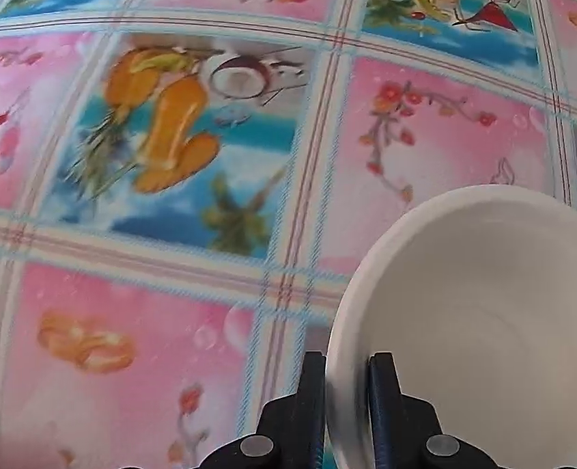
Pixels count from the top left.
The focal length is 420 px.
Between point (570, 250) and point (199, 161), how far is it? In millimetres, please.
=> approximately 169 mm
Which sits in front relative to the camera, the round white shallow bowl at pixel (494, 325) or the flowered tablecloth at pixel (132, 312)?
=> the round white shallow bowl
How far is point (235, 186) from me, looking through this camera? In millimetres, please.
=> approximately 198 mm
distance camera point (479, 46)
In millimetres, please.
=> approximately 232 mm
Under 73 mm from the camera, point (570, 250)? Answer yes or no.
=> no
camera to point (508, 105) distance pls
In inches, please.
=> approximately 8.6 in
